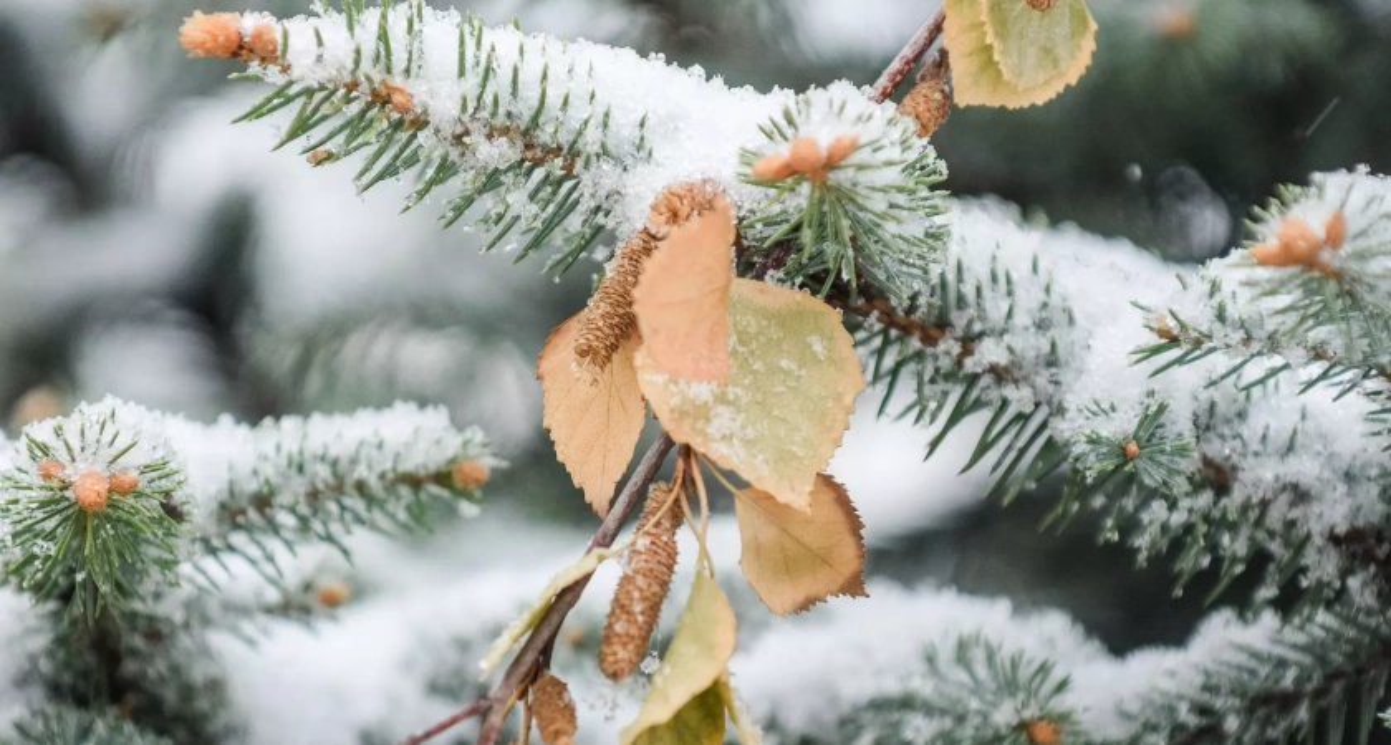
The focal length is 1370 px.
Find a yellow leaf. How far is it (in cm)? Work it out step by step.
Pixel: (767, 393)
Edge pixels: (719, 464), (827, 305)
Apparent size = √((827 - 719)² + (464 - 305)²) = 192 px
Physical size ≈ 3.0 cm
Distance from the camera = focal length · physical size / apparent size = 1370 · 3.0 / 192 = 21.4 cm
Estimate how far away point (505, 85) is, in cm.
24.6
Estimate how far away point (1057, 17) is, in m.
0.238
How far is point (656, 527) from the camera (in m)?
0.214
